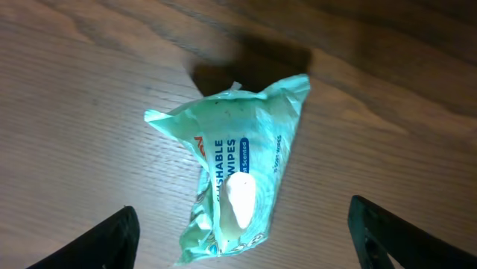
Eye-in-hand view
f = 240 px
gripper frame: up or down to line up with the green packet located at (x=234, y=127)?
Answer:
up
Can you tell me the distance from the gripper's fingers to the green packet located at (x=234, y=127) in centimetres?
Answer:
4.1 cm
